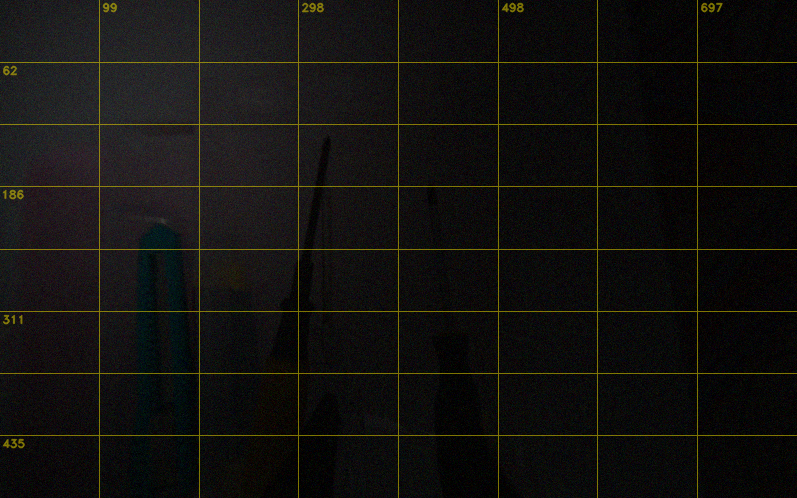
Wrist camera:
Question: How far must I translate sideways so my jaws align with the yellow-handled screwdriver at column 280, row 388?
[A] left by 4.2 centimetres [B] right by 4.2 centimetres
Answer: A

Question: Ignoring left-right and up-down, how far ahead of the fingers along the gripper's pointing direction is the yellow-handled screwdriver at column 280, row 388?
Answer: 1.9 centimetres

